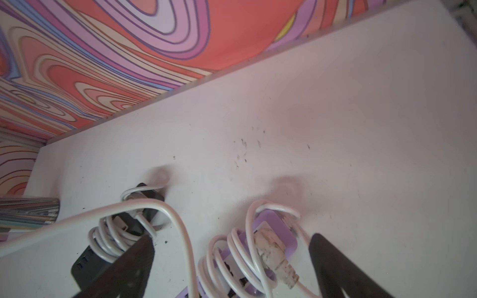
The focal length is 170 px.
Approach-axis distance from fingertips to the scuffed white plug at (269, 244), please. 4.4 cm
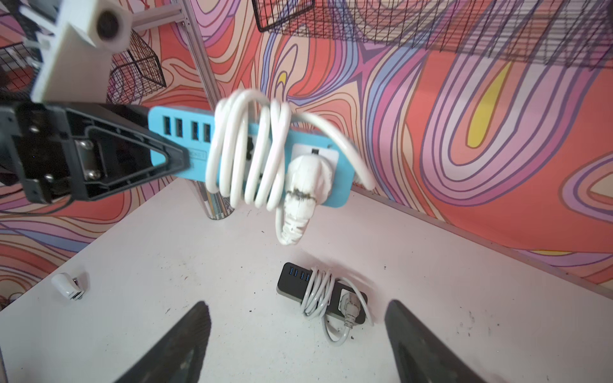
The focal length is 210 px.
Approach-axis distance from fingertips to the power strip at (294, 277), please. 21.7 cm
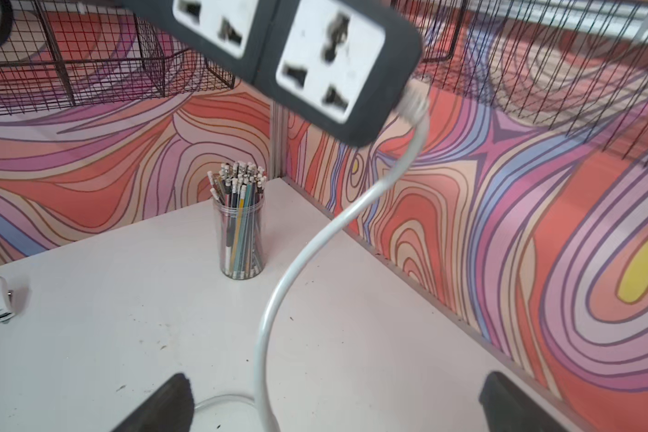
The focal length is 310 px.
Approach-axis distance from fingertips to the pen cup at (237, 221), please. 37.6 cm
